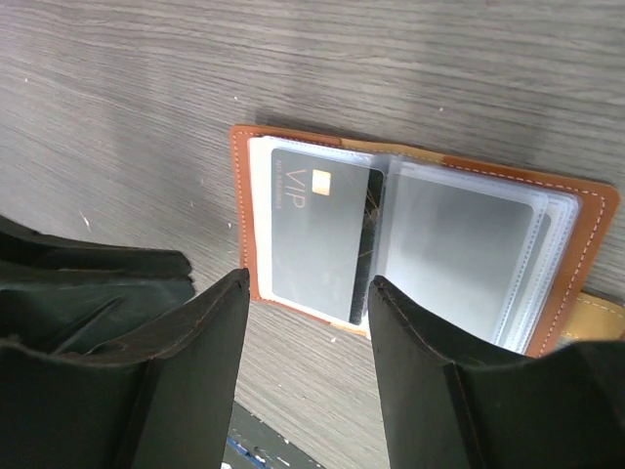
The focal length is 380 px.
Operator: If I'm looking through this camera, how far away is the spot at 186,190, in m? Round it.
Robot: 0.25
Operator: How far is the spot at 201,26 from where the picture was taken, in m? Round it.
Robot: 0.19
Operator: The spot at 140,441 is how far from the camera, in m? Round it.
Robot: 0.06
Operator: What depth does the camera see the spot at 385,116 at, in m? Round it.
Robot: 0.16
Operator: Can you tell if the spot at 389,167 is more than 0.3 m away from the camera?
Robot: no
Operator: Give me the depth of the spot at 40,216. (in m) Round it.
Robot: 0.42
